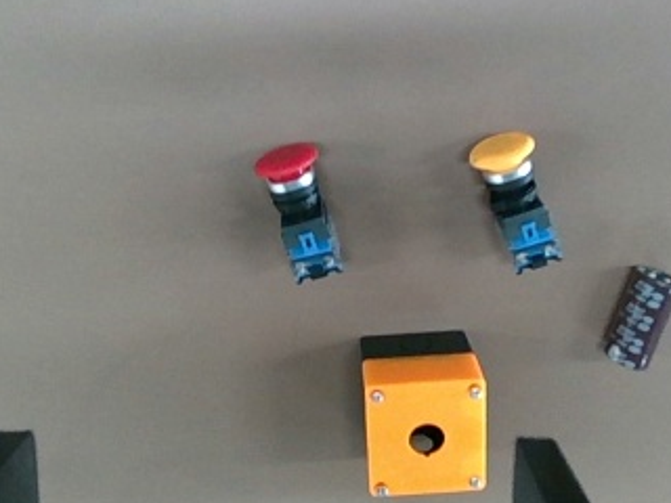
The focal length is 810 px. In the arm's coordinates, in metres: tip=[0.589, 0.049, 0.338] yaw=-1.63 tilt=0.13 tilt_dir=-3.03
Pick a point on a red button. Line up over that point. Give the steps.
Red button: pixel (292, 160)
Spot straight below the gripper: (300, 125)
Gap right in the picture ≈ -0.004 m
Gap up in the picture ≈ -0.016 m
Picture right, in the arm's axes = (cos(yaw), sin(yaw)) = (cos(-1.63), sin(-1.63)) = (-0.059, -0.998)
Picture up, in the arm's axes = (-sin(yaw), cos(yaw)) = (0.998, -0.059)
Move = gap right * picture right + gap up * picture up = -0.004 * (-0.059, -0.998) + (-0.016) * (0.998, -0.059) = (-0.016, 0.005) m
Target = tip + move = (0.589, 0.049) + (-0.016, 0.005) = (0.573, 0.054) m
Distance to move = sqrt((-0.016)^2 + 0.005^2) = 0.017 m
Lined up before the move (within 0.02 m)? 0.017 < 0.02, so yes
